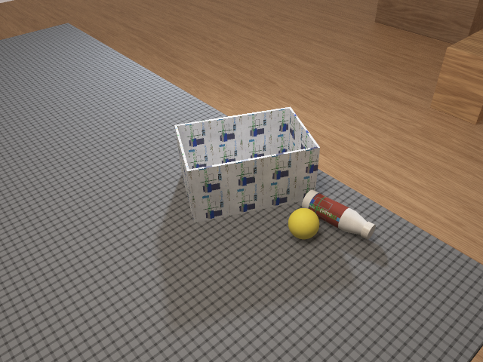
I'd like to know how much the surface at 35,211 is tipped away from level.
Roughly 0 degrees.

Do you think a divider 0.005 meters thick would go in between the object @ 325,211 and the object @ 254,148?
Yep.

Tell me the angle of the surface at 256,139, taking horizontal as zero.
Roughly 90 degrees.

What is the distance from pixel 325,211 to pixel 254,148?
Roughly 0.241 meters.

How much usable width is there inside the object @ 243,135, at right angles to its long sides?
Roughly 0.152 meters.

